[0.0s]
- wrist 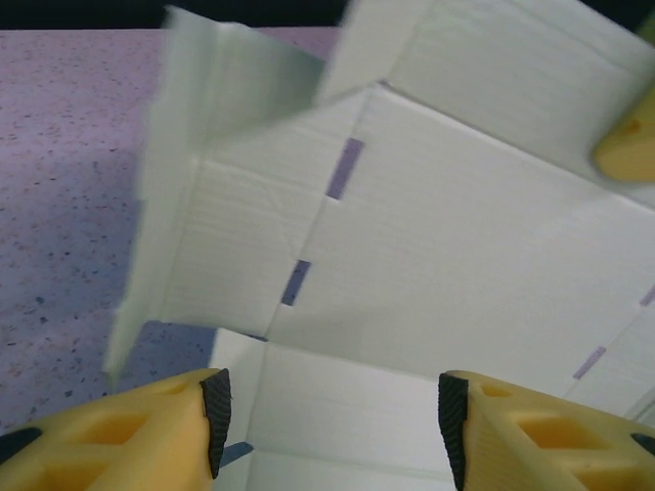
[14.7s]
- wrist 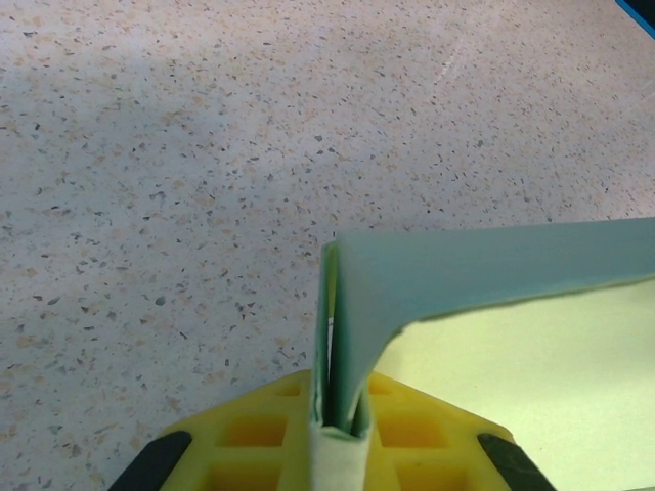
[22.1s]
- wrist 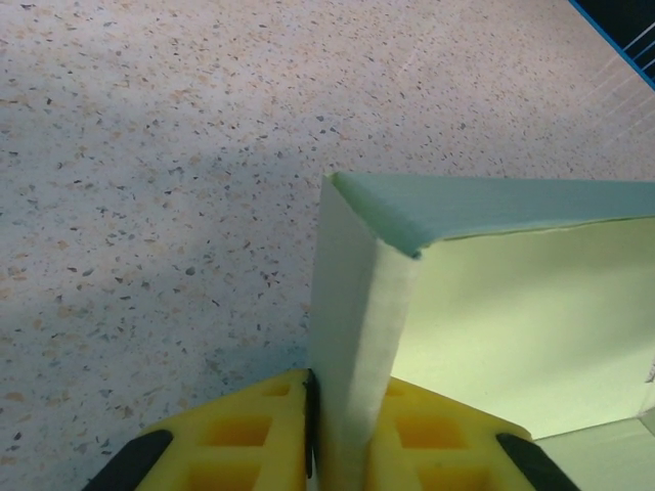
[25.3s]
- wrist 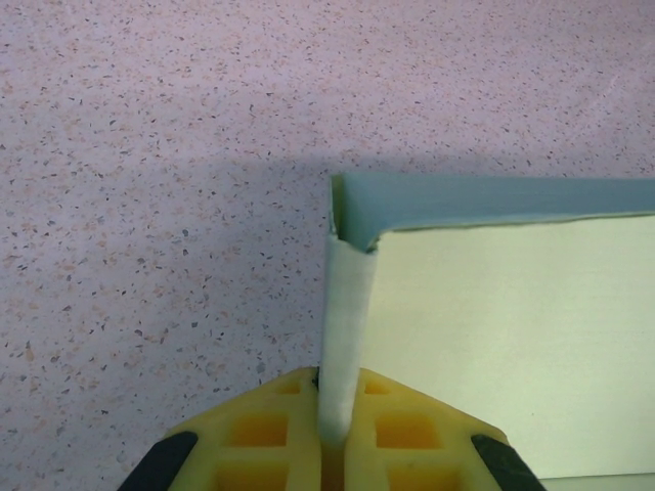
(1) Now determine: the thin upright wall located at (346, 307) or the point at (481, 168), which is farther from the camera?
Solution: the point at (481, 168)
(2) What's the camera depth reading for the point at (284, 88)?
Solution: approximately 11.1 inches
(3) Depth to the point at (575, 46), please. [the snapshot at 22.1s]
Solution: approximately 17.3 inches
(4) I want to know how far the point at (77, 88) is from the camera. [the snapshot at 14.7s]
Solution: approximately 6.6 inches
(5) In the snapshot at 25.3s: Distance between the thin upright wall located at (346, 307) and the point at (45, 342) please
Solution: approximately 7.4 inches
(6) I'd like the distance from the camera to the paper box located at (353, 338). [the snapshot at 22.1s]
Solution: approximately 2.4 inches
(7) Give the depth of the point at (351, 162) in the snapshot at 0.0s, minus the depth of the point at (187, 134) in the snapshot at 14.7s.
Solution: -2.0 inches
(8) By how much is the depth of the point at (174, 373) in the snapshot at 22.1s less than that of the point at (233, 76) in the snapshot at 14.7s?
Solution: 3.0 inches
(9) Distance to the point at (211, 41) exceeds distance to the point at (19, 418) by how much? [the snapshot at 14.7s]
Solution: approximately 3.8 inches
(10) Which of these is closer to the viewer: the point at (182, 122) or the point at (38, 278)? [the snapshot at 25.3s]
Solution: the point at (38, 278)
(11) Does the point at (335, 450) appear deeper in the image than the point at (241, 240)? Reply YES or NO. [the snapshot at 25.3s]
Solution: NO
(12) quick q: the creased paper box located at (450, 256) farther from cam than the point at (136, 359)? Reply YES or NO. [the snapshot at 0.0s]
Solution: NO
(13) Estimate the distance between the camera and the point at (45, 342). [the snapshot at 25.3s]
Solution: approximately 7.1 inches
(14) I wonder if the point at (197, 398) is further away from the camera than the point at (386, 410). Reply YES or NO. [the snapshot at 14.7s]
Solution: YES
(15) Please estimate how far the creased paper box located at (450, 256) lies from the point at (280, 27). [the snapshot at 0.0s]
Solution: approximately 17.0 inches
